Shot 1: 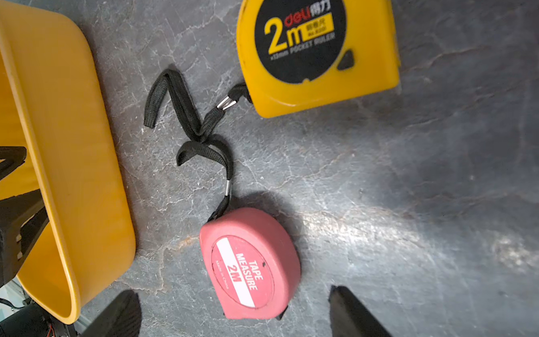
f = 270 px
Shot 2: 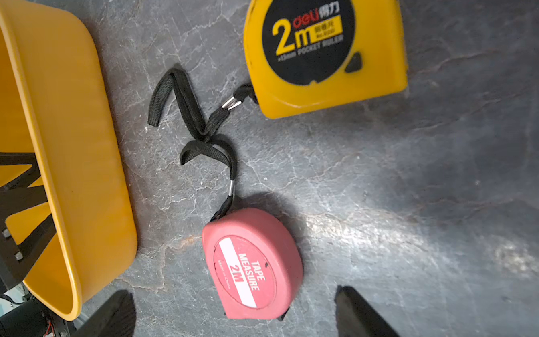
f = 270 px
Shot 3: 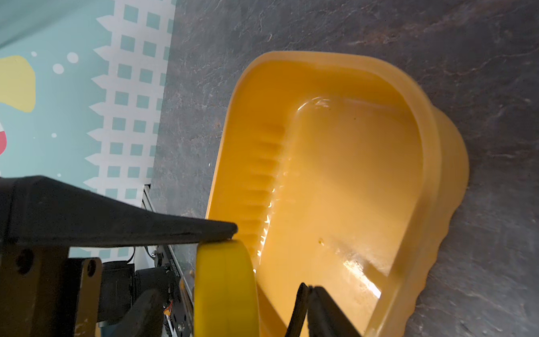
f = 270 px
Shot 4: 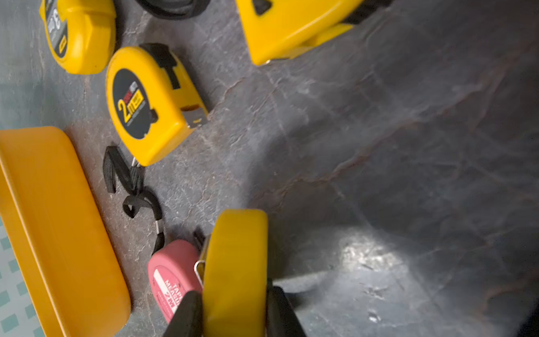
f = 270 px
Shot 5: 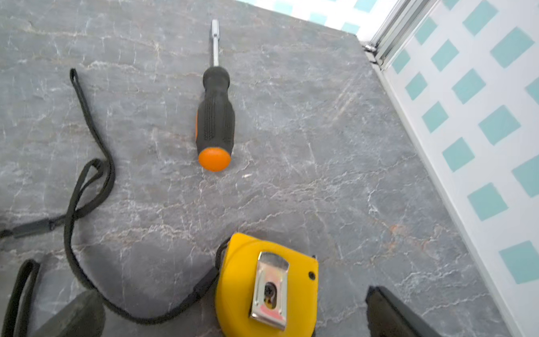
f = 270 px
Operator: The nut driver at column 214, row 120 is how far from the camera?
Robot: 0.187 m
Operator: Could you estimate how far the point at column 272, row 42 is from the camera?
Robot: 0.336 m
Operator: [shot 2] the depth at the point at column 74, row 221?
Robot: 0.175 m
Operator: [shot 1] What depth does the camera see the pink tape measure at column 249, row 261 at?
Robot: 0.153 m
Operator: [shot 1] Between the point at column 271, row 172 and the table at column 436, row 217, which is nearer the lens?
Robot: The table at column 436, row 217
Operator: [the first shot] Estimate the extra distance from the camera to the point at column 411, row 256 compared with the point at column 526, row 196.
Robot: 0.023 m
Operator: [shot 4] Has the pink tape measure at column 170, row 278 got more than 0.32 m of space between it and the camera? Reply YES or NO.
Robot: NO
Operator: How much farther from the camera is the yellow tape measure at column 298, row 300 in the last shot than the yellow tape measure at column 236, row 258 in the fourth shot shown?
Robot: 0.057 m
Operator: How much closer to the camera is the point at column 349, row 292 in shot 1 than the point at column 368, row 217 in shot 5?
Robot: 0.136 m
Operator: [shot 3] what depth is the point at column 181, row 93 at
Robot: 0.514 m
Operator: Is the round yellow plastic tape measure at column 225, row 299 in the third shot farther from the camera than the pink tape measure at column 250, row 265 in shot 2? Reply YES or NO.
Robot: NO
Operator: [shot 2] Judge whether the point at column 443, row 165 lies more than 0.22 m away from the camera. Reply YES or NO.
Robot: NO
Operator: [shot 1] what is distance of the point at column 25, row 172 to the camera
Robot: 0.262 m
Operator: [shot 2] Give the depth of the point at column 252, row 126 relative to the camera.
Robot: 0.154 m
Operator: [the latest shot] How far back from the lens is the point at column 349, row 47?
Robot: 0.404 m
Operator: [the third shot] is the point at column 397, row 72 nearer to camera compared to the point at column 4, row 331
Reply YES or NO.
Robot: NO
